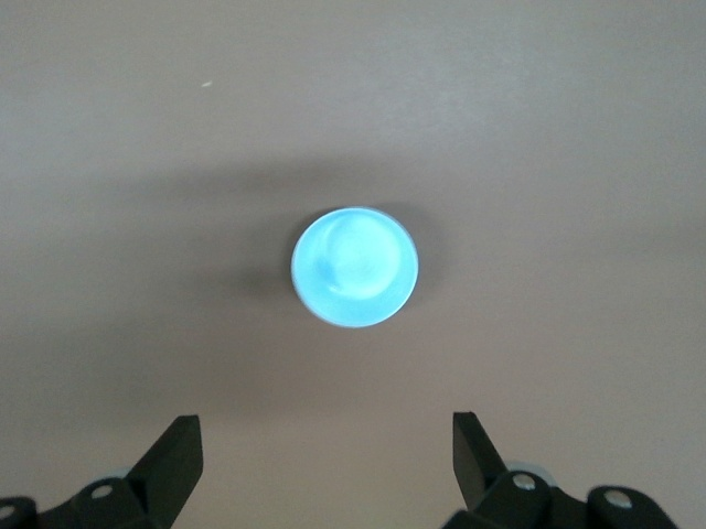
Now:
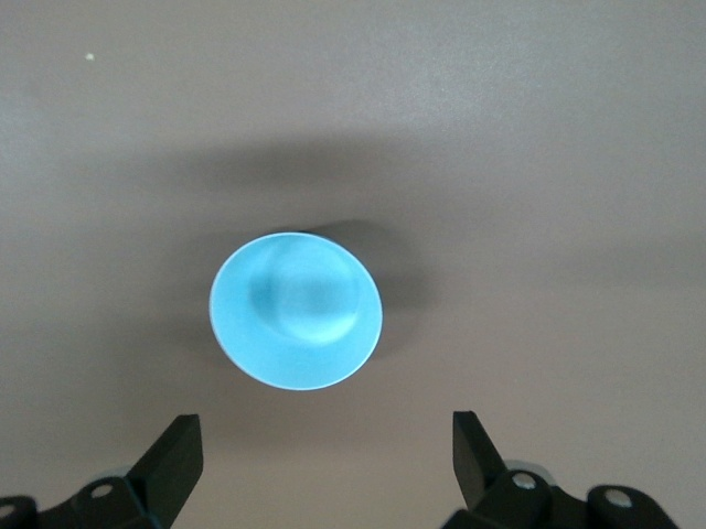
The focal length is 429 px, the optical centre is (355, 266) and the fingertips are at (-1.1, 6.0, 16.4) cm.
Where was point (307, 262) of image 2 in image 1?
[358, 236]
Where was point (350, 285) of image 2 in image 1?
[393, 254]
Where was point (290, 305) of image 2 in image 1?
[342, 270]
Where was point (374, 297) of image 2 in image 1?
[412, 264]
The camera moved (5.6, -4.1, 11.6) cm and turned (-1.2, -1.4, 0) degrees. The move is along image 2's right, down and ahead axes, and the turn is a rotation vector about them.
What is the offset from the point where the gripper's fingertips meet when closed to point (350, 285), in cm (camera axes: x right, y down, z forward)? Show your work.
Match in image 1: (393, 254)
Lens distortion: small
Corrected for the turn = (393, 254) rotated by (1.2, 1.4, 0) degrees = (404, 245)
Disparity in x = 404 - 350 = 54 px
Pixels from centre = 404 - 355 = 49 px
Depth = (focal length · move right - pixels from centre · move ahead) / disparity = (429 · 5.6 - 49 · 11.6) / 54 = (2402.4 - 568.4) / 54 = 1834 / 54 = 34.0 cm
Right of the camera = (x - centre x) · depth / focal length = (350 - 355) · 34.0 / 429 = -0.4 cm
Down from the camera = (y - centre y) · depth / focal length = (285 - 266) · 34.0 / 429 = 1.5 cm
From the fingertips = (right, down, depth) - fingertips = (-0.4, 1.5, 34.0) - (-1.1, 6.0, 16.4) = (0.7, -4.5, 17.6) cm
If I closed now, would that point be between the fingertips? no
